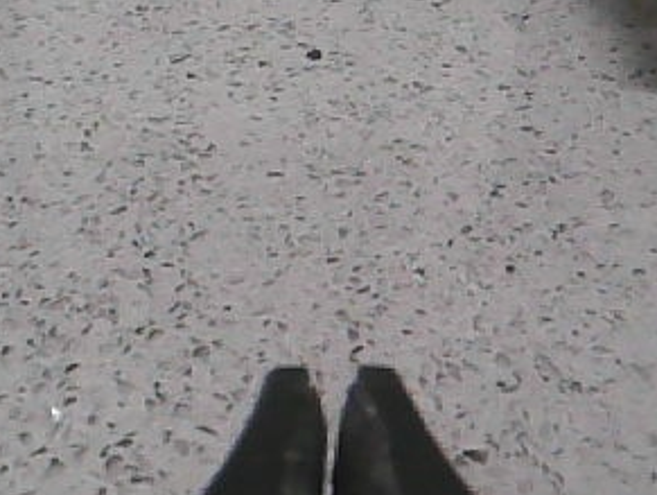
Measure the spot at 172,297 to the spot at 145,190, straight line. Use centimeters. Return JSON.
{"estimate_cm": 3.0}

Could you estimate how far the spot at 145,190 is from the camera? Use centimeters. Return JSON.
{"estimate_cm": 21.4}

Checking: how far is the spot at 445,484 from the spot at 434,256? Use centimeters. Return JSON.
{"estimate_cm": 11.6}

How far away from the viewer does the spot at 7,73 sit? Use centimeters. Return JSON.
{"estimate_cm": 24.2}

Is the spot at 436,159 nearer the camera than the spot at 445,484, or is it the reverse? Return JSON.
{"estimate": "spot at 445,484"}

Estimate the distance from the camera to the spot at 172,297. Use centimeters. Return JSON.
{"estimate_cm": 19.4}

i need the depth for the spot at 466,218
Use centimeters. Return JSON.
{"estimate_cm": 21.5}

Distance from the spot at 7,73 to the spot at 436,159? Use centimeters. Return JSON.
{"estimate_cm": 9.6}

